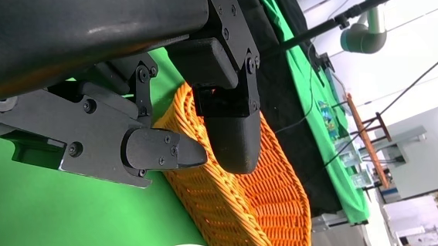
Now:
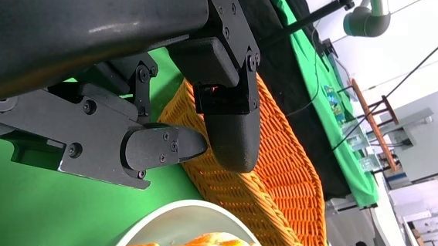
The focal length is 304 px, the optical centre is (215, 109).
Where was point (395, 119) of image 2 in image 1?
[388, 136]
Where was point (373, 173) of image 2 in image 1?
[365, 190]
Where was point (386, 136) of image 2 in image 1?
[380, 152]
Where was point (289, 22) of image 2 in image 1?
[285, 38]
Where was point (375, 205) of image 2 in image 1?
[366, 222]
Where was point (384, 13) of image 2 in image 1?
[380, 31]
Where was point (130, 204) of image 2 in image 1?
[115, 222]
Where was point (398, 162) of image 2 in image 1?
[391, 178]
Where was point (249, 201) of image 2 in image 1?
[233, 221]
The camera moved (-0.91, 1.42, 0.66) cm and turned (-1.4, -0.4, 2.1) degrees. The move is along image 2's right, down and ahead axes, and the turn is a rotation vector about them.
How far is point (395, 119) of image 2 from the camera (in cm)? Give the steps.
Same point in image 1: (388, 136)
Lens distortion: small
With the camera's turn undone = (388, 136) rotated by (1.4, 0.4, -2.1) degrees = (391, 122)
Shift in x = 391 − 395 = -4 px, too small to triangulate
Estimated depth ≈ 118.0 cm
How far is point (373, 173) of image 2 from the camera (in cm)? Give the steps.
Same point in image 1: (365, 190)
Lens distortion: small
With the camera's turn undone = (365, 190) rotated by (1.4, 0.4, -2.1) degrees = (369, 177)
Shift in x = 369 − 373 = -4 px, too small to triangulate
Estimated depth ≈ 104.1 cm
